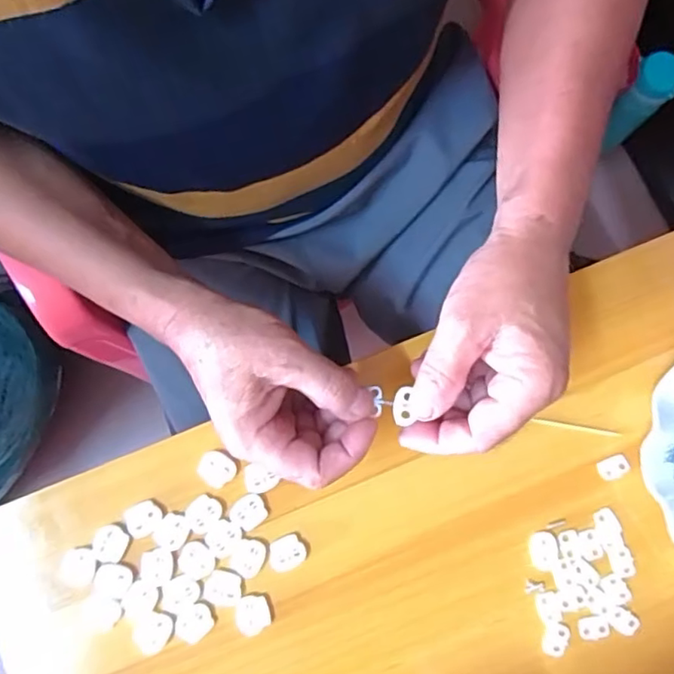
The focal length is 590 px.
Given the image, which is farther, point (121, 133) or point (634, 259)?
point (634, 259)

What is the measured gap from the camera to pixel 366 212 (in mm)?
486

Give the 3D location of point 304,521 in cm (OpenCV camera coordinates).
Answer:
(-2.1, 12.0, 38.3)

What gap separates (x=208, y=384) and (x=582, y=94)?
0.840ft

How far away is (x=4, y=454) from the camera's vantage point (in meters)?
0.656

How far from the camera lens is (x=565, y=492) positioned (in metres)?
0.392

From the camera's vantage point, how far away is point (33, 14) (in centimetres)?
23.6

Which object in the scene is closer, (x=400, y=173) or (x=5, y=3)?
(x=5, y=3)

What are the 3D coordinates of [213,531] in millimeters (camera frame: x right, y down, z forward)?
(-79, 124, 375)

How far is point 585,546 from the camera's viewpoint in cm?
38.4

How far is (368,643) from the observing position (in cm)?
37.5

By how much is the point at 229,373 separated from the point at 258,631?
0.174m

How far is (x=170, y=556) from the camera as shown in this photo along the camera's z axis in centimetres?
37.4

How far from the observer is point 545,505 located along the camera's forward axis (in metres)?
0.390

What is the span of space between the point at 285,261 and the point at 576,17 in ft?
0.846

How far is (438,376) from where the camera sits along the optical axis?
30.6cm

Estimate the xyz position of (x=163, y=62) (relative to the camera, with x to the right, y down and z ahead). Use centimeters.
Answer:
(-8.3, -13.2, 28.1)

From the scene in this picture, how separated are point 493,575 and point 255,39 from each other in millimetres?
347

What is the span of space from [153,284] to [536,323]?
20.8 centimetres

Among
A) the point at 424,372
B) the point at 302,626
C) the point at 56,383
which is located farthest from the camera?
the point at 56,383

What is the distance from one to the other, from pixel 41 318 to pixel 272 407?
0.202 m

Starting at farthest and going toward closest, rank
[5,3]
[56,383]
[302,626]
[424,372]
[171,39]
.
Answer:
[56,383] → [302,626] → [424,372] → [171,39] → [5,3]

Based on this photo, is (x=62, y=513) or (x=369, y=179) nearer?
(x=62, y=513)
